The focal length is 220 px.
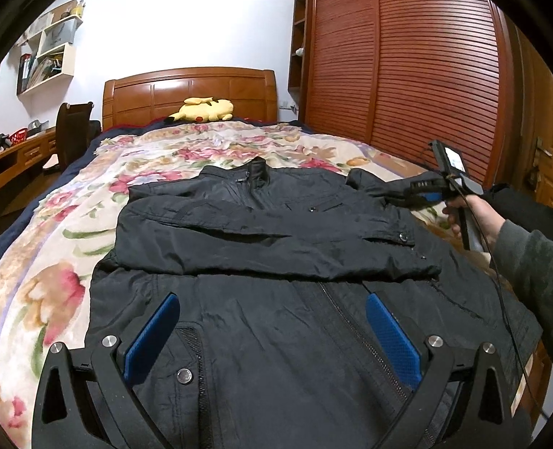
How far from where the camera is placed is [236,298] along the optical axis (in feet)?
0.640

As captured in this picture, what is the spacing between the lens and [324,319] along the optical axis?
0.587 ft

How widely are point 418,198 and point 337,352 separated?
1.261 feet

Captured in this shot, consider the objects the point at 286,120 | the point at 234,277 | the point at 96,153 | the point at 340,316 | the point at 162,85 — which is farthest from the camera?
the point at 286,120

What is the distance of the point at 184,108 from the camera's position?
3.929ft

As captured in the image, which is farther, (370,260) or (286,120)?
(286,120)

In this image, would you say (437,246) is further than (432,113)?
No

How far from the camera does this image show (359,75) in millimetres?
916

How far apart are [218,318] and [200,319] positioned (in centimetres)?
1.6

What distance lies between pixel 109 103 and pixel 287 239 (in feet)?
5.427

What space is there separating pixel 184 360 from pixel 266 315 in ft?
0.261

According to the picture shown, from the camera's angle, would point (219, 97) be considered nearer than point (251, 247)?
No

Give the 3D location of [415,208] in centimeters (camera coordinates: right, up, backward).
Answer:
(30.2, 3.7, -42.0)

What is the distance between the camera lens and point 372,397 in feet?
0.351

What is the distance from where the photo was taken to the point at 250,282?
214 mm

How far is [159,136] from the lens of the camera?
1030mm

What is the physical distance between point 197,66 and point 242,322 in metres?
1.735

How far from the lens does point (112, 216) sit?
1.058 ft

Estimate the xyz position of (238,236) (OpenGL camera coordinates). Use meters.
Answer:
(-0.046, -0.014, -0.266)

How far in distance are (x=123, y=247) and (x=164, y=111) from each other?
141.9cm

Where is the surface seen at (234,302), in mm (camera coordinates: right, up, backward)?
(-38, -71, -191)

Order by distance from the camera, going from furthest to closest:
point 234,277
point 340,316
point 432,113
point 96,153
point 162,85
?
point 162,85 > point 96,153 > point 432,113 > point 234,277 > point 340,316

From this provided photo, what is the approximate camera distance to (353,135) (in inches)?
42.15
